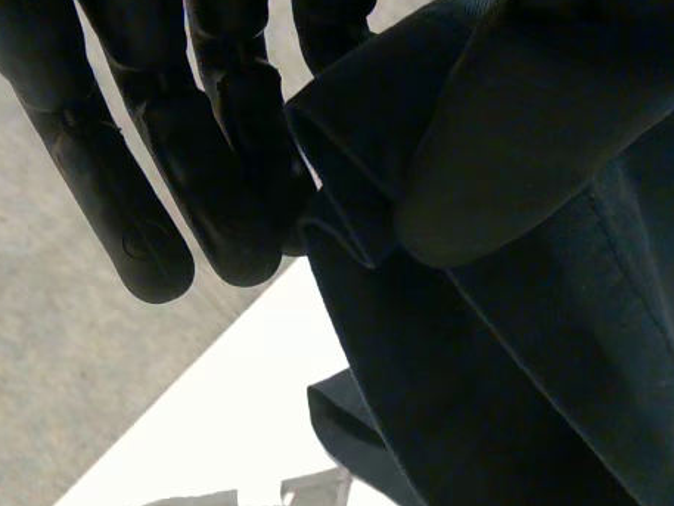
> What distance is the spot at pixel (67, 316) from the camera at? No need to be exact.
approx. 75cm
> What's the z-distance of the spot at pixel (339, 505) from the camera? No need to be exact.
approx. 41cm
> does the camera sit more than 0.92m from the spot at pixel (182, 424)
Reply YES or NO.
NO
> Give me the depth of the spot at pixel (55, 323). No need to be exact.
approx. 75cm
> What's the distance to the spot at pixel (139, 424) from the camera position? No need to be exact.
approx. 78cm
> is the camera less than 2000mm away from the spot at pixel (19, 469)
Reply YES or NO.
YES
